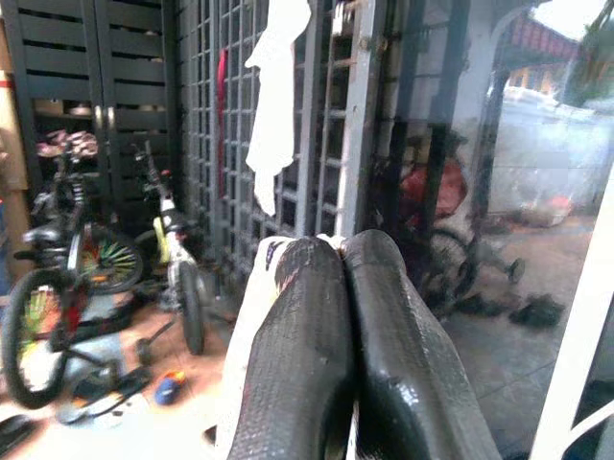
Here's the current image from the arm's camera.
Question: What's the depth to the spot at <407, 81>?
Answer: approximately 944 millimetres

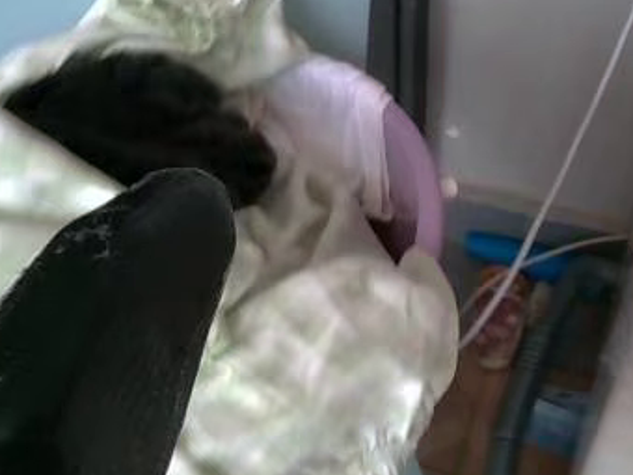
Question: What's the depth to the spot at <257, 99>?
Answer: approximately 503 millimetres

